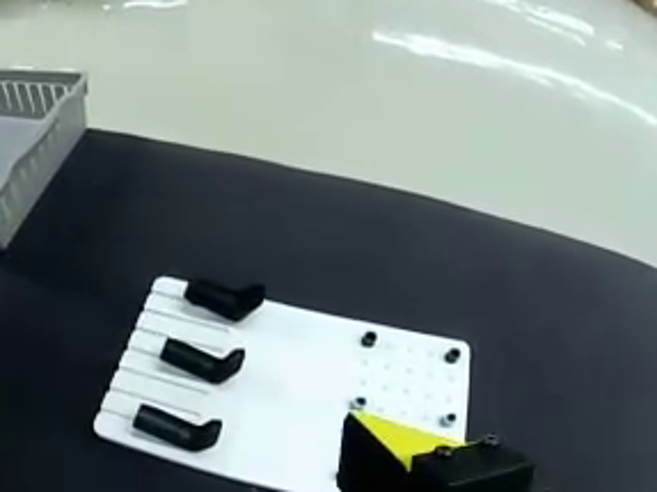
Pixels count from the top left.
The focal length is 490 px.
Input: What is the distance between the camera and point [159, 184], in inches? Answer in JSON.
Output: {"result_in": 19.8}
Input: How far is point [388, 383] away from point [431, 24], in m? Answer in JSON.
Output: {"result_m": 2.664}
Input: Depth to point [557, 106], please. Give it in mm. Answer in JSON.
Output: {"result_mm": 2222}
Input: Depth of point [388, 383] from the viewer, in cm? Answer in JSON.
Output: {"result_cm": 39.7}
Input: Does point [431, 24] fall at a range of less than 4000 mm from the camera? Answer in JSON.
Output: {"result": true}
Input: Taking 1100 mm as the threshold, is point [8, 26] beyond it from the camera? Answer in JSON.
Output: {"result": true}
